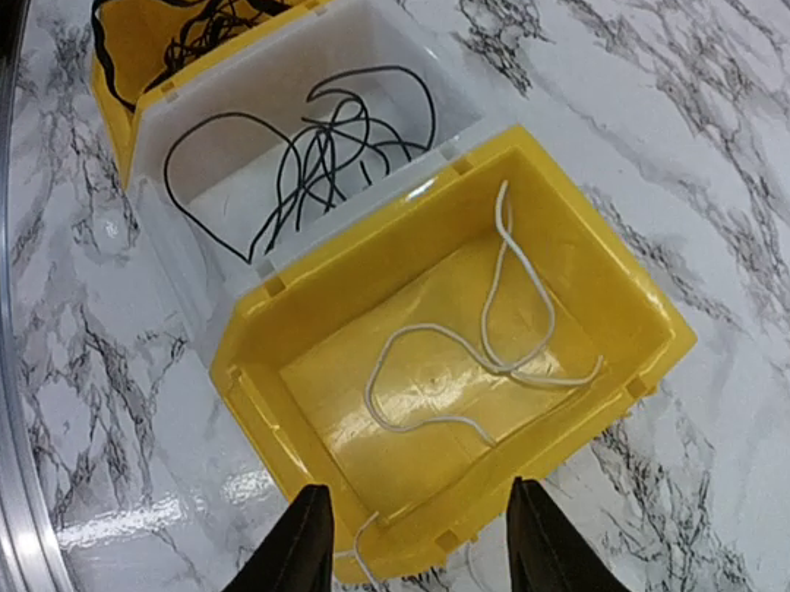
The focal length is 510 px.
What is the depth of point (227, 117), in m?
0.252
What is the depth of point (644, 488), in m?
0.226
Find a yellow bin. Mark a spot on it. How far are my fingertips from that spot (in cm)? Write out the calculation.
Where the fingertips would meet: pixel (421, 507), depth: about 9.4 cm
Yellow bin: pixel (306, 335), depth: about 23.5 cm
Ahead = object depth - fingertip depth = 23.5 - 9.4 = 14.1 cm
Right of the fingertips: about -5.3 cm
Down from the fingertips: about -1.2 cm
Distance = sqrt(ahead^2 + right^2 + down^2) = sqrt(14.1^2 + (-5.3)^2 + (-1.2)^2) = 15.1 cm
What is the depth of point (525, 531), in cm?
8.1
